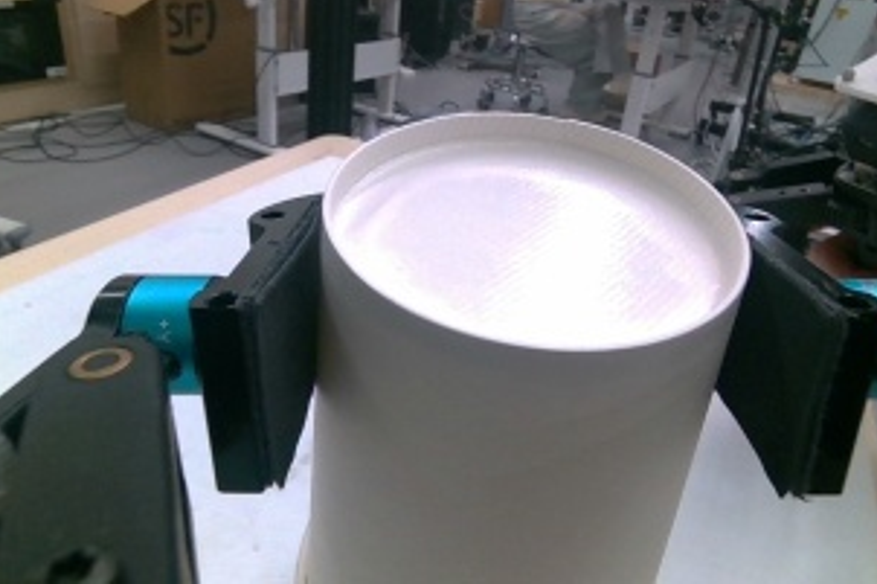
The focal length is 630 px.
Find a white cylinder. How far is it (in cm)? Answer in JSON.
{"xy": [538, 251], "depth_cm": 9.0}
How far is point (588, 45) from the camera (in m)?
3.096
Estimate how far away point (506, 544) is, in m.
0.080
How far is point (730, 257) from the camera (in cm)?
8.5
